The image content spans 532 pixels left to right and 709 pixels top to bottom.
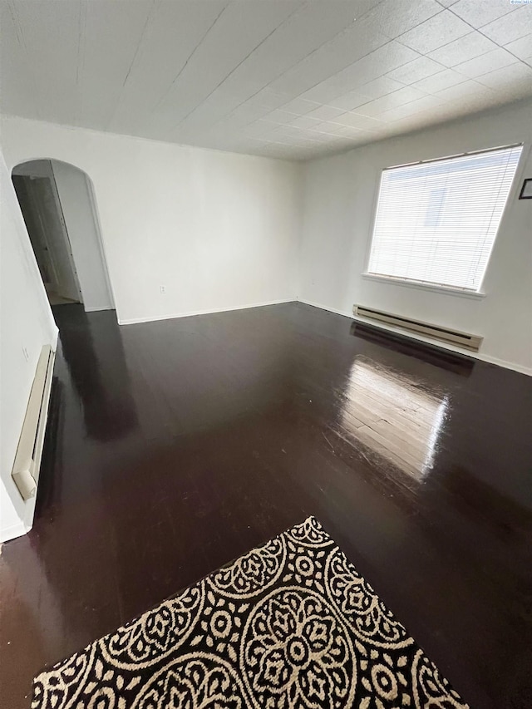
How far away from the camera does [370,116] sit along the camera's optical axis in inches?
131

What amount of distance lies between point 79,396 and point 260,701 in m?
2.60

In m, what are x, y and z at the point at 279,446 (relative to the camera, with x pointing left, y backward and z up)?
(-0.10, -2.19, -0.66)

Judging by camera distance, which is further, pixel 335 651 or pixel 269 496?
pixel 269 496

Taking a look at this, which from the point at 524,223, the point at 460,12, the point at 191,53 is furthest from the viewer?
the point at 524,223

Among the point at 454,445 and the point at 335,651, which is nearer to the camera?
the point at 335,651

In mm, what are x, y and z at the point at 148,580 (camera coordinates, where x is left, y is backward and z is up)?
(519, -1351, -997)

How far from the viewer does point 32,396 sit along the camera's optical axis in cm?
218

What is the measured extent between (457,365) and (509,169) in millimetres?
2113

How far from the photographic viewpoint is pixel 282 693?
1.03m

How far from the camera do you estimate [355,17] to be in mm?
1767

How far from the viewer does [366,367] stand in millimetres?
3498

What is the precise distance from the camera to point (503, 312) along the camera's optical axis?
346 centimetres

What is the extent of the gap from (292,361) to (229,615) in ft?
8.56

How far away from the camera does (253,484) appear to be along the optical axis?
1.87m

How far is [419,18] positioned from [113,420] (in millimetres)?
3338

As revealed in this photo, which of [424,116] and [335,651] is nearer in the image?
[335,651]

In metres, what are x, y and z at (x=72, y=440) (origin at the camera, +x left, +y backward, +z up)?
(1.42, -2.25, -0.63)

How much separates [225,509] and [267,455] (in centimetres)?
50

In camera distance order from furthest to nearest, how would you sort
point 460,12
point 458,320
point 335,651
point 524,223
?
point 458,320, point 524,223, point 460,12, point 335,651

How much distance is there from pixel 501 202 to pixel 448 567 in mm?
3627

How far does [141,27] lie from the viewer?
187 cm

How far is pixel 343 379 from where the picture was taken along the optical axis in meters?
3.21
